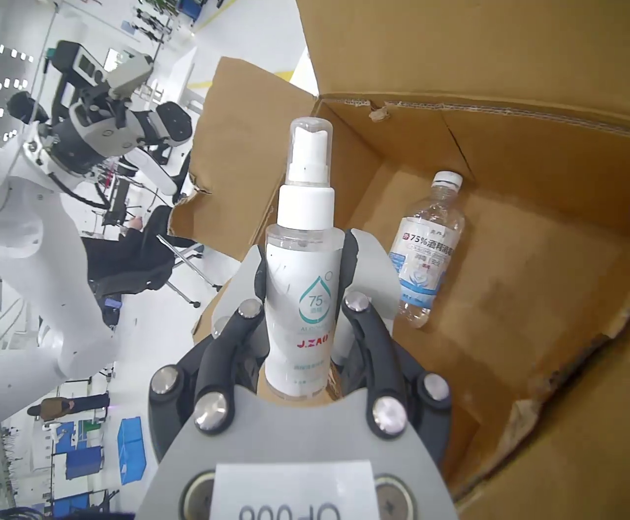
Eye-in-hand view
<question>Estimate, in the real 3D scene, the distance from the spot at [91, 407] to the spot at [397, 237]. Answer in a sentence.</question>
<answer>The direct distance between the spot at [91, 407] and the spot at [397, 237] works out to 603.3 cm.</answer>
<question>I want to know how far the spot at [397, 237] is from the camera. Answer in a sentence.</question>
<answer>The spot at [397, 237] has a depth from the camera of 27.7 cm.</answer>
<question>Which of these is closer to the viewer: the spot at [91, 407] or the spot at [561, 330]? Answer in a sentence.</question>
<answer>Looking at the spot at [91, 407] and the spot at [561, 330], the camera sits closer to the spot at [561, 330].</answer>
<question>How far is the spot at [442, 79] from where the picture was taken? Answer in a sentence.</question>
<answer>The distance from the camera to the spot at [442, 79] is 15.4 cm.</answer>
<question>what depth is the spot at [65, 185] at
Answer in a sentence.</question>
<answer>Looking through the camera, the spot at [65, 185] is about 28.2 cm away.</answer>
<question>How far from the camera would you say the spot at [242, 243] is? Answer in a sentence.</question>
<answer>The distance between the lens and the spot at [242, 243] is 31.5 cm.</answer>
